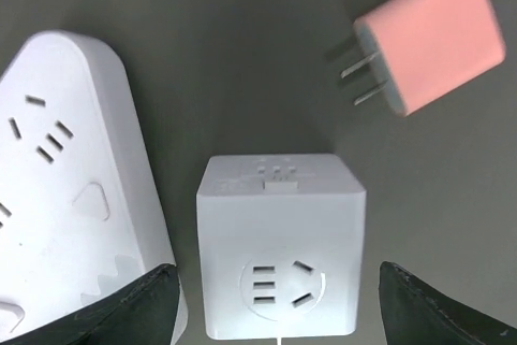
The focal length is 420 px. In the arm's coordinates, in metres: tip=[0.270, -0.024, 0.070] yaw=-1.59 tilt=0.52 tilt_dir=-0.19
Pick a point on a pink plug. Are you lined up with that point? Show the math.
Pink plug: at (432, 39)
Going straight down, the gripper lands at: (277, 273)
Error right in the picture ≈ 0.062 m
Error up in the picture ≈ 0.078 m
Picture right, in the arm's axes = (cos(yaw), sin(yaw)) = (cos(-1.59), sin(-1.59)) = (-0.019, -1.000)
Picture up, in the arm's axes = (-sin(yaw), cos(yaw)) = (1.000, -0.019)
Move = error right × picture right + error up × picture up = 0.062 × (-0.019, -1.000) + 0.078 × (1.000, -0.019) = (0.077, -0.063) m
Target = tip + move = (0.270, -0.024) + (0.077, -0.063) = (0.347, -0.087) m
Distance to move = √(0.077² + (-0.063)²) = 0.099 m
Lined up (within 0.02 m)? 0.099 ≥ 0.02, so no
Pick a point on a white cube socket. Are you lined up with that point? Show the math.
White cube socket: at (282, 216)
Going straight down, the gripper lands at: (277, 273)
Error right in the picture ≈ 0.003 m
Error up in the picture ≈ 0.022 m
Picture right, in the arm's axes = (cos(yaw), sin(yaw)) = (cos(-1.59), sin(-1.59)) = (-0.019, -1.000)
Picture up, in the arm's axes = (-sin(yaw), cos(yaw)) = (1.000, -0.019)
Move = error right × picture right + error up × picture up = 0.003 × (-0.019, -1.000) + 0.022 × (1.000, -0.019) = (0.022, -0.003) m
Target = tip + move = (0.270, -0.024) + (0.022, -0.003) = (0.292, -0.027) m
Distance to move = √(0.022² + (-0.003)²) = 0.022 m
Lined up (within 0.02 m)? 0.022 ≥ 0.02, so no
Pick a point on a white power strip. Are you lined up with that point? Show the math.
White power strip: at (46, 218)
Going straight down, the gripper lands at: (277, 273)
Error right in the picture ≈ -0.086 m
Error up in the picture ≈ 0.016 m
Picture right, in the arm's axes = (cos(yaw), sin(yaw)) = (cos(-1.59), sin(-1.59)) = (-0.019, -1.000)
Picture up, in the arm's axes = (-sin(yaw), cos(yaw)) = (1.000, -0.019)
Move = error right × picture right + error up × picture up = -0.086 × (-0.019, -1.000) + 0.016 × (1.000, -0.019) = (0.018, 0.086) m
Target = tip + move = (0.270, -0.024) + (0.018, 0.086) = (0.288, 0.062) m
Distance to move = √(0.018² + 0.086²) = 0.088 m
Lined up (within 0.02 m)? 0.088 ≥ 0.02, so no
